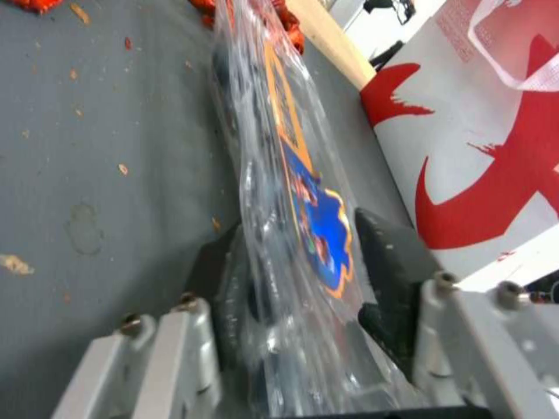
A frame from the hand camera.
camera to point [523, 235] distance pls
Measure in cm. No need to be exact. 31 centimeters
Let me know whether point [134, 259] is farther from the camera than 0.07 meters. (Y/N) Y
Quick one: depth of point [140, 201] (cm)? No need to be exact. 12 centimeters
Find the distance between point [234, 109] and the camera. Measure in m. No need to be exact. 0.15 meters
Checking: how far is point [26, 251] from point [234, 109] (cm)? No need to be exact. 10 centimeters
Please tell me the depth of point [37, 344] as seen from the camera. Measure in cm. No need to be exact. 8 centimeters
